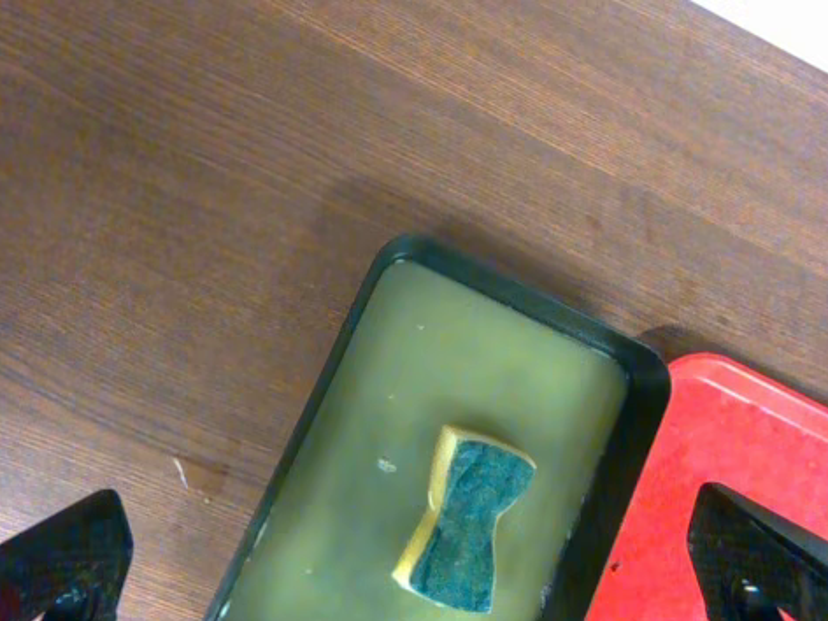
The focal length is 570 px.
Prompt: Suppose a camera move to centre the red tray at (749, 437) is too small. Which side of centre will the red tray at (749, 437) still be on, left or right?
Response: Right

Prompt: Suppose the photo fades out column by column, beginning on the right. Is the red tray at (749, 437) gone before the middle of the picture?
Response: Yes

